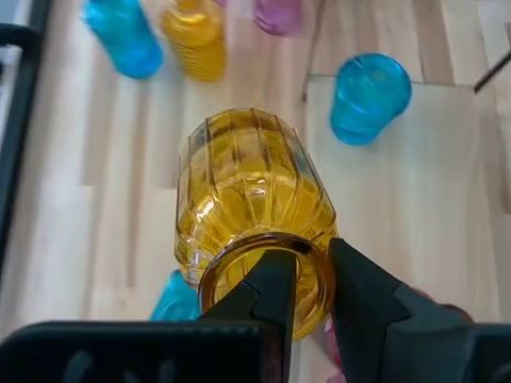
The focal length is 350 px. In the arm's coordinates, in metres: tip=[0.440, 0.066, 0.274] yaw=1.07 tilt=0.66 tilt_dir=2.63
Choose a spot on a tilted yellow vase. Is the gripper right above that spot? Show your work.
Tilted yellow vase: at (249, 213)
Going straight down, the gripper lands at: (315, 254)
Offset right in the picture: about -0.020 m
Offset up in the picture: about 0.012 m
Picture right, in the arm's axes = (cos(yaw), sin(yaw)) = (cos(1.07), sin(1.07)) = (0.480, 0.877)
Picture up, in the arm's axes = (-sin(yaw), cos(yaw)) = (-0.877, 0.480)
Move = offset right * picture right + offset up * picture up = -0.020 * (0.480, 0.877) + 0.012 * (-0.877, 0.480) = (-0.020, -0.012) m
Goal = tip + move = (0.440, 0.066) + (-0.020, -0.012) = (0.420, 0.054) m
Distance to move = sqrt((-0.020)^2 + (-0.012)^2) = 0.023 m
Lined up (within 0.02 m)? 0.023 >= 0.02, so no
